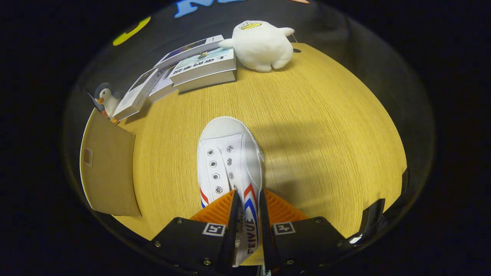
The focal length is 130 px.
Depth estimate for the books at pixel x=203, y=66, please. In millimetres, please.
217

Is point x=225, y=69 less than 96 millimeters away from where the picture was taken?
No

How big is the depth gap between point x=151, y=113 and point x=173, y=168? In millimetres, please.
77

From this vantage point, how far off is point x=171, y=132? In millimetres, please.
243

